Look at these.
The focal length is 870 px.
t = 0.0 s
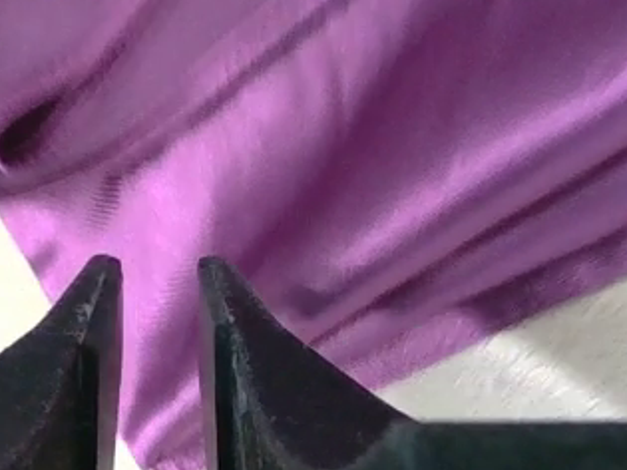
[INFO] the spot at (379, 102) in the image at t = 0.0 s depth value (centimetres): 15.7
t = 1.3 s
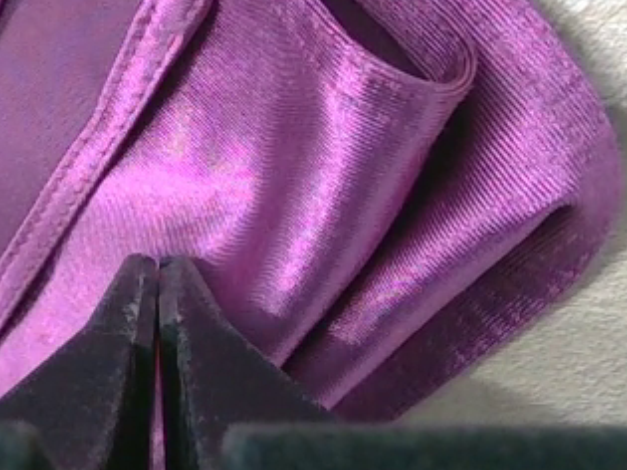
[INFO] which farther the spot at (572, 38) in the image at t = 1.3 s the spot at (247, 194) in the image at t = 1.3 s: spot at (247, 194) in the image at t = 1.3 s
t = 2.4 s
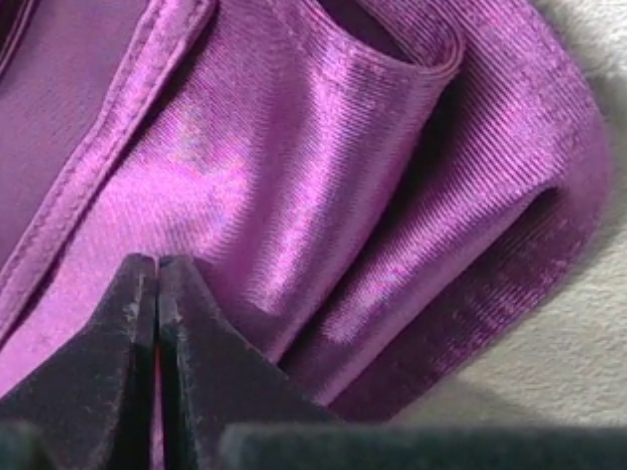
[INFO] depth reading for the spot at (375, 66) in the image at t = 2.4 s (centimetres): 11.3
